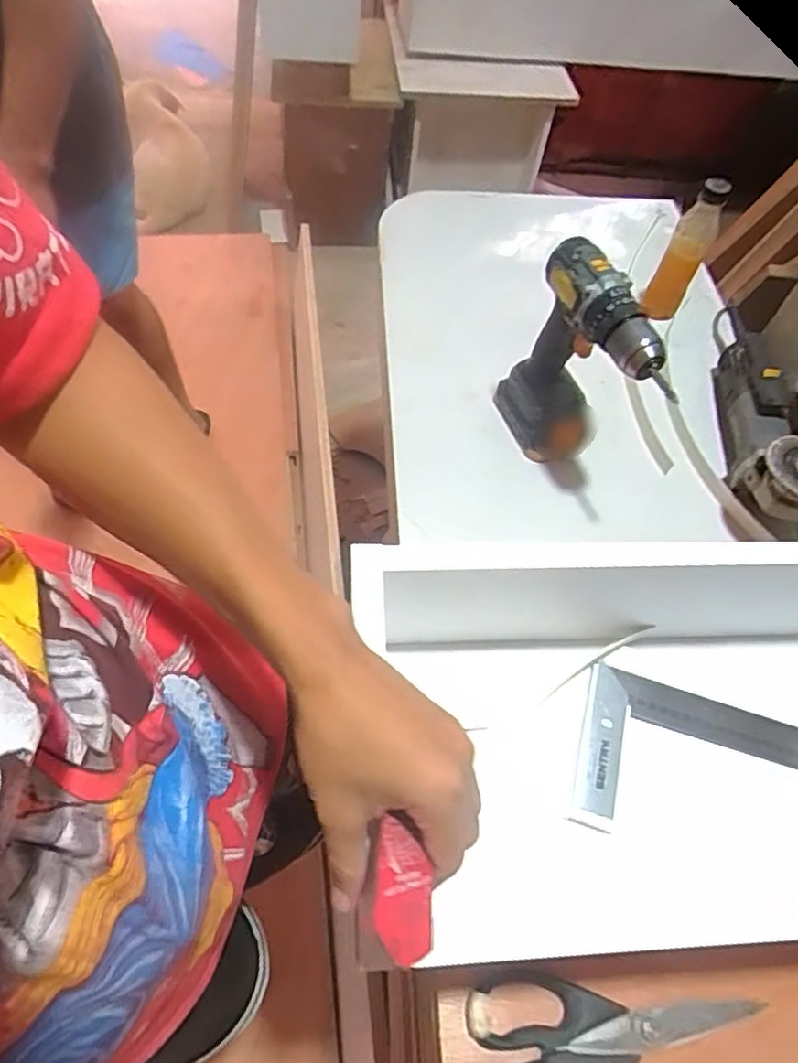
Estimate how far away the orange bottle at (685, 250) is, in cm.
82.4
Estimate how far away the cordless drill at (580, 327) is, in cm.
66.1
